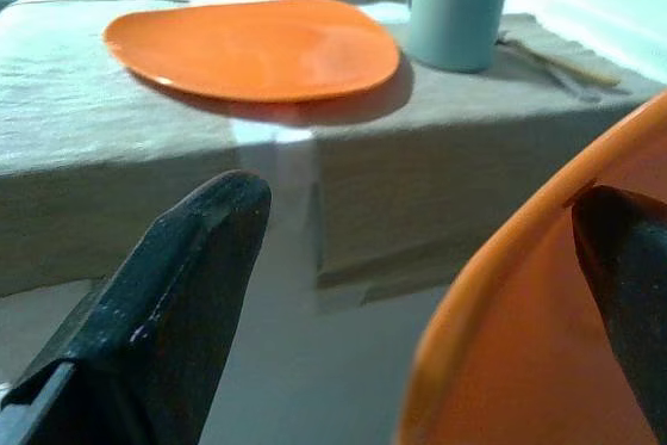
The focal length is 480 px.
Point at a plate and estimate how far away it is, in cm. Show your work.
Pixel: (287, 49)
Opposite edges: (123, 64), (394, 41)
Size in the image = sqrt((394 - 123)^2 + (64 - 41)^2) = 272 px
True size: about 22.2 cm
Depth = focal length * true size / size in the image = 480 * 22.2 / 272 = 39.2 cm
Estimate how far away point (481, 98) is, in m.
0.38
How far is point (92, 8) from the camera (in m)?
0.49
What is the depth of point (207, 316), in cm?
7.1
